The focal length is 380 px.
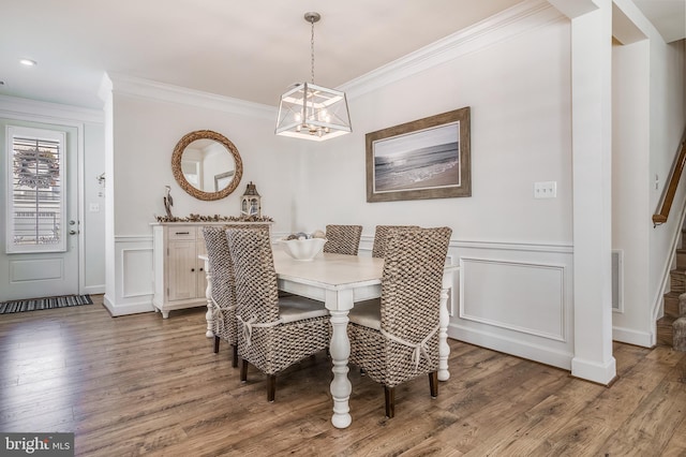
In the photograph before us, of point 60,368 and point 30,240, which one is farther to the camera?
point 30,240

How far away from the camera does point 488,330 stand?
3039 millimetres

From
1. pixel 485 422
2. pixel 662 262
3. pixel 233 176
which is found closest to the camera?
pixel 485 422

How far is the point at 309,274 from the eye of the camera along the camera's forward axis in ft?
6.97

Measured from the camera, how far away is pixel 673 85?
11.2 ft

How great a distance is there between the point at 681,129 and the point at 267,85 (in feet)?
13.7

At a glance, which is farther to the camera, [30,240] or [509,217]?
[30,240]

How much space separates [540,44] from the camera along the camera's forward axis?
8.89 feet

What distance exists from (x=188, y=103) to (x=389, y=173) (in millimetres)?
2530

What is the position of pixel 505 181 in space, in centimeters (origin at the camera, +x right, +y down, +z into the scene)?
(123, -35, 292)

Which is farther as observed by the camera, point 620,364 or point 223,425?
point 620,364

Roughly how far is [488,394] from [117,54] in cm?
405

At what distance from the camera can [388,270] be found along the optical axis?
1.87m

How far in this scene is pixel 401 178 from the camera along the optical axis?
372 cm

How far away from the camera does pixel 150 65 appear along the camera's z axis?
376 cm

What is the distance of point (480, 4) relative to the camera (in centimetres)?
272

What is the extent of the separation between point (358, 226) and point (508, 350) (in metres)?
1.53

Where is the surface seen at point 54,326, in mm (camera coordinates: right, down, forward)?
(-2765, 939, 3674)

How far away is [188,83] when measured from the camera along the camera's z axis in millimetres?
4223

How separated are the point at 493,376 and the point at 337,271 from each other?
4.08 ft

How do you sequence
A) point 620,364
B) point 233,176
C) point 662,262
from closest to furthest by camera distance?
point 620,364
point 662,262
point 233,176

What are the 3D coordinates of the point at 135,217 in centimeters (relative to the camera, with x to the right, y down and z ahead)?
(-226, -12, 418)

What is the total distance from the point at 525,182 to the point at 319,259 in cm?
161
